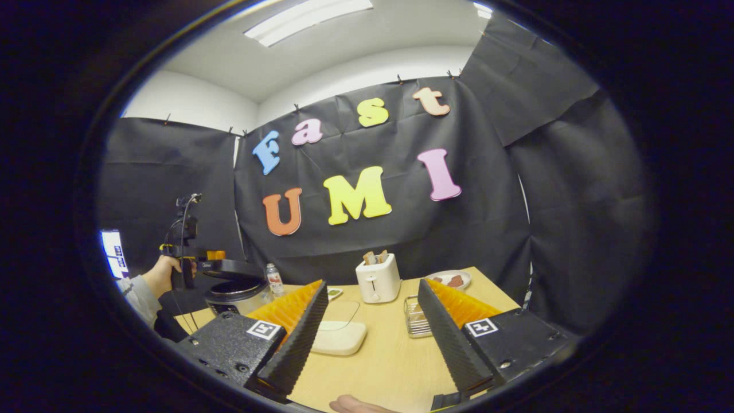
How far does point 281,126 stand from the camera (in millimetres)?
1196

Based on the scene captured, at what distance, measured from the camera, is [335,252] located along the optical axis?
3.352ft

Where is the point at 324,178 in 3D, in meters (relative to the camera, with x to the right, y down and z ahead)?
(-0.261, -0.219, 1.089)

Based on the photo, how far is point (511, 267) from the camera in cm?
77.9

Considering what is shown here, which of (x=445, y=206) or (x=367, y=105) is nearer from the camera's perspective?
(x=445, y=206)

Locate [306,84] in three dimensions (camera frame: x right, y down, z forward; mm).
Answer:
(-593, -1381, 1322)

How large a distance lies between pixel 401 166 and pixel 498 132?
659 millimetres

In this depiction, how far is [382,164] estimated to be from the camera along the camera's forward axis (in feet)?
3.349

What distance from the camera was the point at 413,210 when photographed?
0.953m

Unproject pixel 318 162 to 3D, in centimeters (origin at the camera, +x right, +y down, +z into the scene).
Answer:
(-31.2, -33.9, 110.9)

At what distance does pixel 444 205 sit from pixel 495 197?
0.305 metres

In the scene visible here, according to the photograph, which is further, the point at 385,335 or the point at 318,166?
the point at 318,166

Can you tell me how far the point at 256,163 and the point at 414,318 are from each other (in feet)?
4.825

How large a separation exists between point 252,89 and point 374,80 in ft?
5.504

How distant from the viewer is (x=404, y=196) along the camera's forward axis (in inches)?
38.29

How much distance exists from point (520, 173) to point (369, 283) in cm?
100.0

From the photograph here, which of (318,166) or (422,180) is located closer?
(422,180)

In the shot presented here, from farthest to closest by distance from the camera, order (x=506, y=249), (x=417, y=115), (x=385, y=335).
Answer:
(x=417, y=115) > (x=506, y=249) > (x=385, y=335)

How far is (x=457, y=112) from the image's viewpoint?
0.894 m

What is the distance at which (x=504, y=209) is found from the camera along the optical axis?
815 millimetres

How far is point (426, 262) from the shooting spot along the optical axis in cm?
92.0

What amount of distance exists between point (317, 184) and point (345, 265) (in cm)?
56.8

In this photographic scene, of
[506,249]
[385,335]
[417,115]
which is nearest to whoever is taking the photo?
[385,335]
